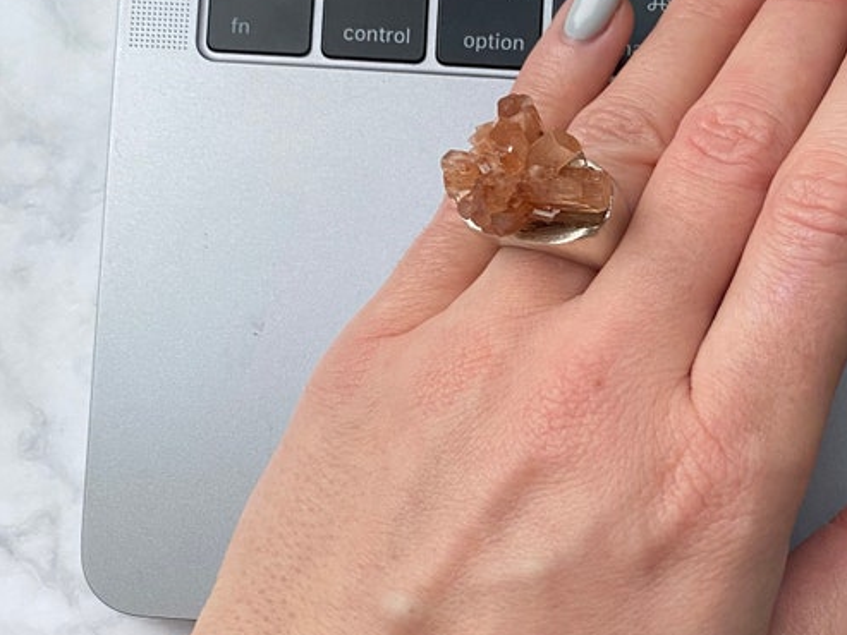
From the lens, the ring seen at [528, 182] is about 355 millimeters away.
